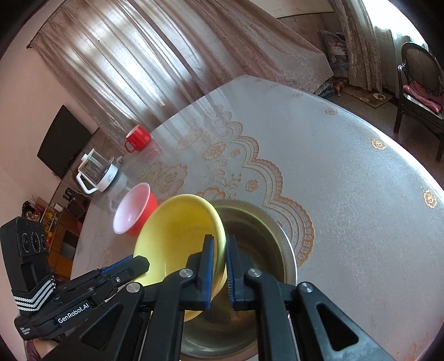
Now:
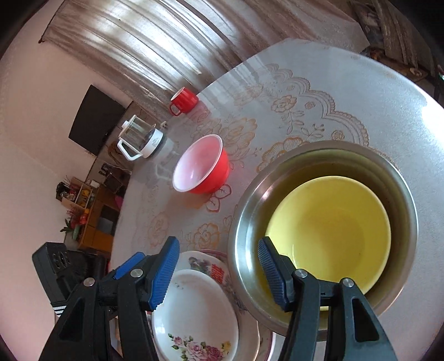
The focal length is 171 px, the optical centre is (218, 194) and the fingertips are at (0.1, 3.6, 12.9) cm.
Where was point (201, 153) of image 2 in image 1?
[136, 199]
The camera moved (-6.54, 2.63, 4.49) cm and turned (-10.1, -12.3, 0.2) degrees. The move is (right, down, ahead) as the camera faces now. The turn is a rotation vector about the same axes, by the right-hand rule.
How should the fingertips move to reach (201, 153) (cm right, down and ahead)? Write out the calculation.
Match in image 1: (136, 199)
Lens distortion: too large to triangulate
Depth by eye ~ 32.5 cm
Right of the camera = (x - centre x) * depth / focal length = (201 - 218) * 32.5 / 171 = -3.2 cm
Down from the camera = (y - centre y) * depth / focal length = (153 - 194) * 32.5 / 171 = -7.8 cm
From the fingertips = (right, down, depth) - fingertips = (-3.2, -7.8, 32.5) - (0.1, 3.6, 12.9) = (-3.3, -11.4, 19.6) cm
Between the fingers? no
